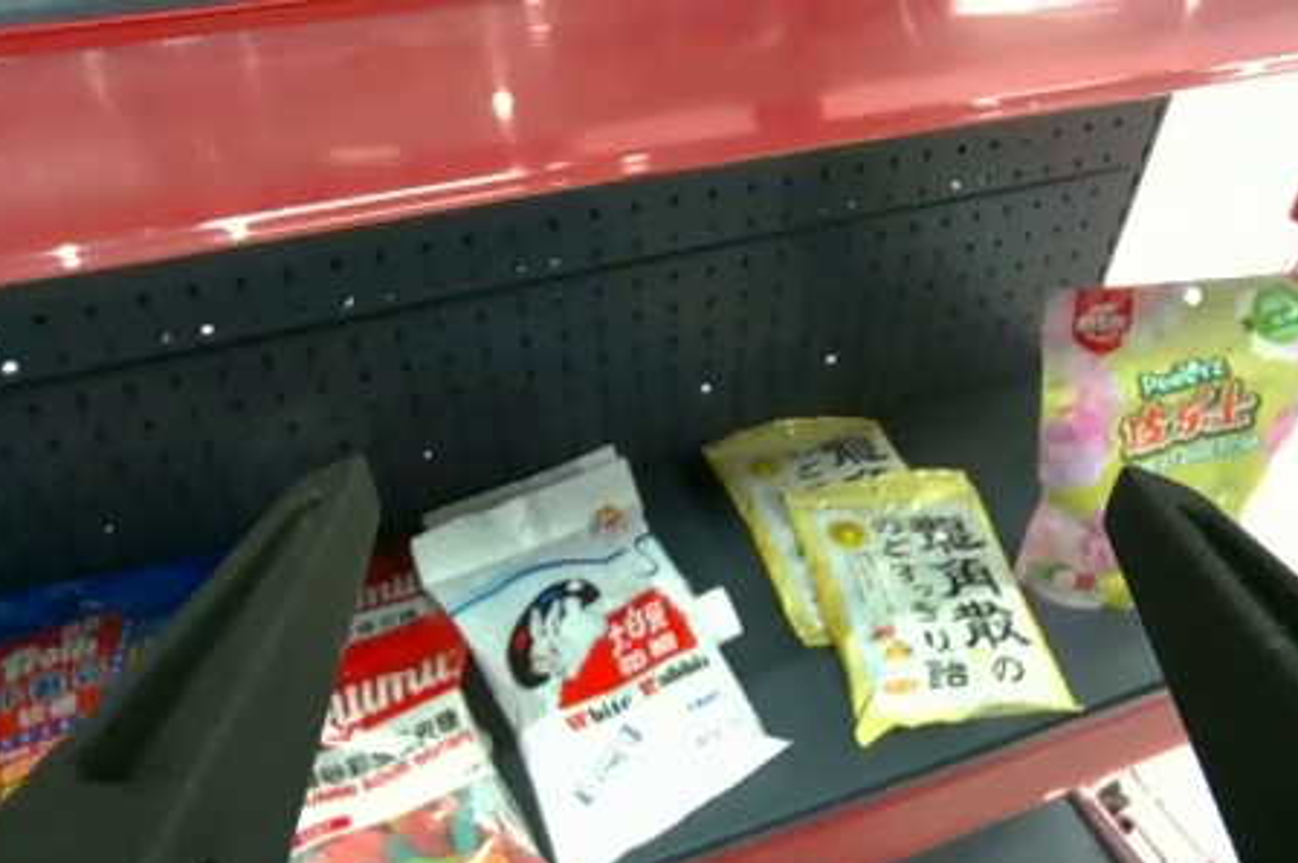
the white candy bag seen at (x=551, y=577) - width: 12.3 centimetres
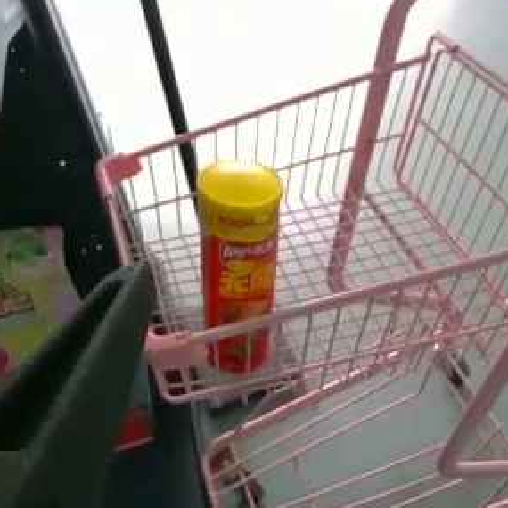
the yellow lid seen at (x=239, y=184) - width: 6.8 centimetres
